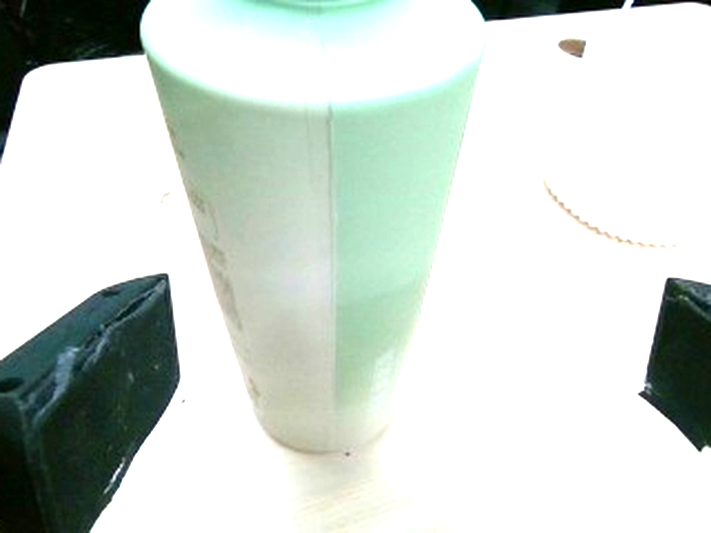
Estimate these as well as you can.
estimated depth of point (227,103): 9.2 cm.
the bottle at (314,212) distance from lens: 10.9 cm.
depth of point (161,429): 23.2 cm.
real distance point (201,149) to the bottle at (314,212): 2.8 cm.
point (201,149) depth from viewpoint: 10.5 cm.
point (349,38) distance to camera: 9.6 cm.
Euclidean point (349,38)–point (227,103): 2.8 cm.
